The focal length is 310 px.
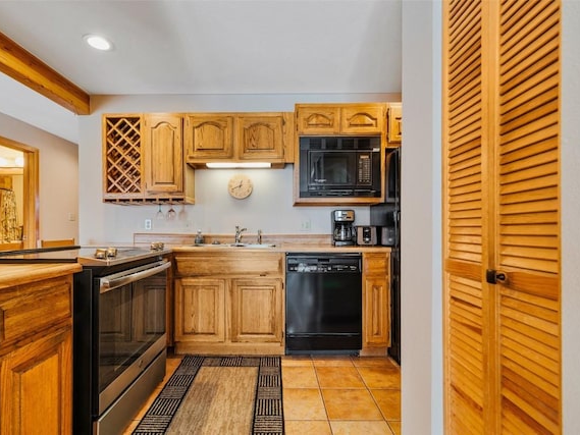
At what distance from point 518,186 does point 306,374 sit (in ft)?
6.50

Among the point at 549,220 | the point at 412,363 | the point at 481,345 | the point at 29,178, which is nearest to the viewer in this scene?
the point at 549,220

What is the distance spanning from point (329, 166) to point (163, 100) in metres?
1.83

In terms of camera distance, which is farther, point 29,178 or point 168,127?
point 29,178

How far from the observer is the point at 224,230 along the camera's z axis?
3107 mm

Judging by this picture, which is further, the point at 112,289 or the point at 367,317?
the point at 367,317

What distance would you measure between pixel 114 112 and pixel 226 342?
8.23 feet

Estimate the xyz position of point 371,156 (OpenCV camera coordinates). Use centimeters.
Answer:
(72, -55, 278)

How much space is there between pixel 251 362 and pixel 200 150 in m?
1.88

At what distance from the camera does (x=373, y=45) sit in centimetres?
229

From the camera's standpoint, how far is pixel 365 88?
2.98 metres

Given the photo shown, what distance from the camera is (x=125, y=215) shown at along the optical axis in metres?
3.08

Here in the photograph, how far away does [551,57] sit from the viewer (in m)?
0.69

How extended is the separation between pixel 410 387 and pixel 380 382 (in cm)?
105

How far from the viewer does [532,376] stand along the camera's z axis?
2.44 ft

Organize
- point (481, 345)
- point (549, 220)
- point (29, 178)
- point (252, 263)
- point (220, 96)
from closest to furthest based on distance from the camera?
point (549, 220) < point (481, 345) < point (252, 263) < point (220, 96) < point (29, 178)

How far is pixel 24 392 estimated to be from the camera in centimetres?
99

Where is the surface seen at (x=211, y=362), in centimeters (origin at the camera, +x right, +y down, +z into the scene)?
(-64, 117, 246)

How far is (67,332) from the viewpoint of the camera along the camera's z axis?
1218 millimetres

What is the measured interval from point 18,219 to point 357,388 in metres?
5.13

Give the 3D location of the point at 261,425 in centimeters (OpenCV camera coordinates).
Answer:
(-16, 114, 168)

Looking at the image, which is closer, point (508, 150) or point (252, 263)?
point (508, 150)

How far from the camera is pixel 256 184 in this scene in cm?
312
